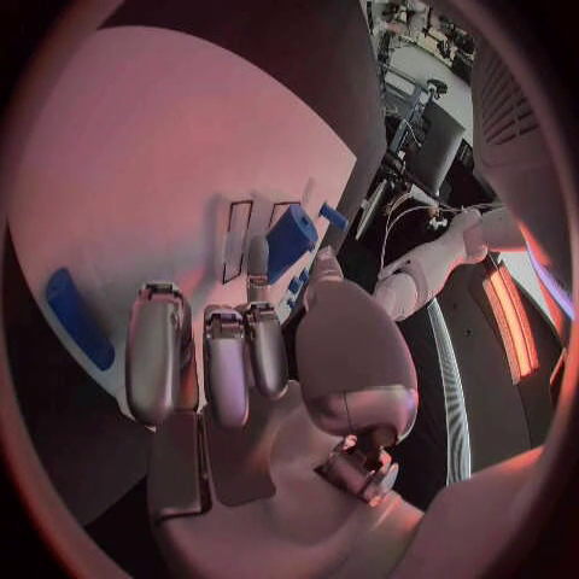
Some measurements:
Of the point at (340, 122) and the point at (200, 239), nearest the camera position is the point at (200, 239).
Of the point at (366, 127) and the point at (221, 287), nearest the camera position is the point at (221, 287).
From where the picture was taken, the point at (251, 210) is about 102 mm away.
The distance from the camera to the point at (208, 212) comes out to 91 mm.
